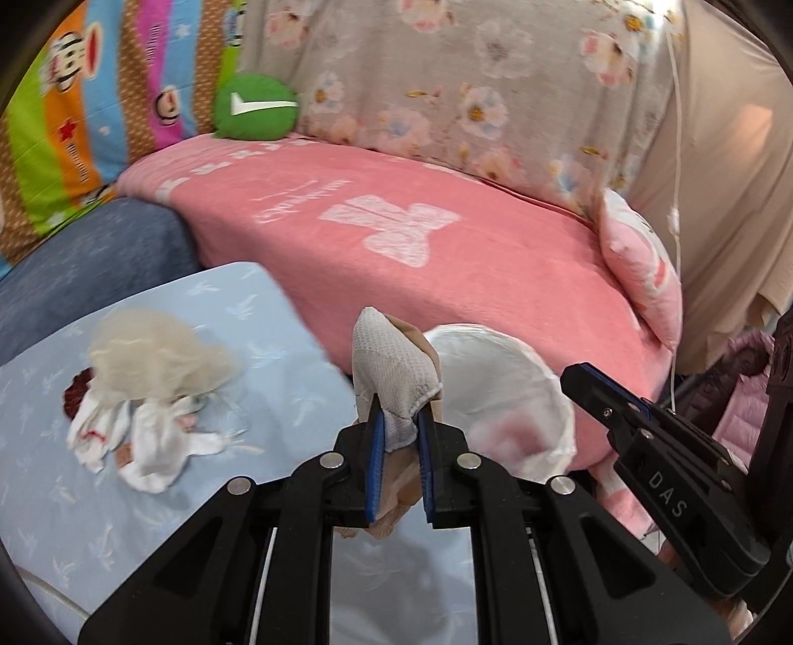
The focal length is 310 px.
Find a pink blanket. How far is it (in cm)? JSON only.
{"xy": [351, 229], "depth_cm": 49.1}
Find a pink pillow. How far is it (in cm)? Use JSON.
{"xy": [634, 254], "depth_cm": 52.0}
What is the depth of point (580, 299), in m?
0.51
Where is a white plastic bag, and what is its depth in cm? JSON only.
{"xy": [502, 395], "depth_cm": 45.8}
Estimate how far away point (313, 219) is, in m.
0.49
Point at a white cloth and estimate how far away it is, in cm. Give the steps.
Location: (389, 368)
Edges: (357, 409), (415, 345)
Size in pixels = sqrt((415 - 357)^2 + (409 - 345)^2) = 86 px
Physical size: about 3.6 cm
Distance from the camera = focal length * physical size / size in pixels = 310 * 3.6 / 86 = 13.0 cm
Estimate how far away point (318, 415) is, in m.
0.30
